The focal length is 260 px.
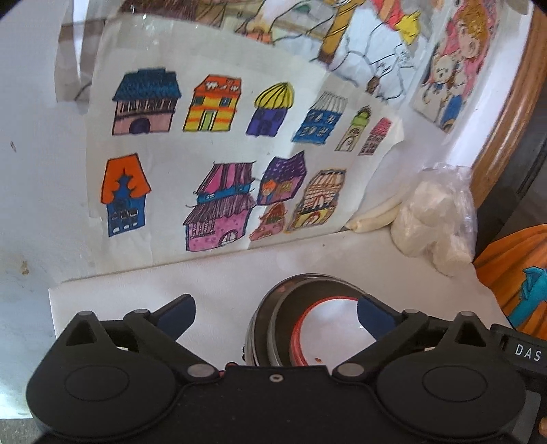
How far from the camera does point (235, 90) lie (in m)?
0.175

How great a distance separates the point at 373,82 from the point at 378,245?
283mm

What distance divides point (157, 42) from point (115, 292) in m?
0.220

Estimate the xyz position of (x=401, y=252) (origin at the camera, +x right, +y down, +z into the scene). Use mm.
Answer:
(242, 32, 450)

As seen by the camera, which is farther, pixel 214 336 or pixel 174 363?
pixel 214 336

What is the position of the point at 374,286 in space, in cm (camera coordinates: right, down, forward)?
(14.7, 7.6, 35.5)

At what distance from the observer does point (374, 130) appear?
0.990 ft

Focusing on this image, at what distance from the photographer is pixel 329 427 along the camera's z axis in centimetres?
4.1

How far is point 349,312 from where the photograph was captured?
0.212 m

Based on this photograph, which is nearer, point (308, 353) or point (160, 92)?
point (160, 92)

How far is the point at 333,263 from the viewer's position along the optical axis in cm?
35.7

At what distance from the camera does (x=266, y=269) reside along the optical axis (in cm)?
30.8

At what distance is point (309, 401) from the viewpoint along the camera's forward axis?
0.159ft

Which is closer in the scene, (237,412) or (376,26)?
(237,412)

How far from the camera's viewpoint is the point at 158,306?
0.223 meters

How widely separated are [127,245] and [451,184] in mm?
501

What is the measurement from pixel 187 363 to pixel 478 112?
74.3 centimetres

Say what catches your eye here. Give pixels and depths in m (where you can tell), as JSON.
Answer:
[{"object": "stacked steel bowls", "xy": [274, 307]}, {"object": "white table", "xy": [144, 294], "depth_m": 0.225}, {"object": "red-rimmed white plate", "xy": [328, 328], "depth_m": 0.199}]
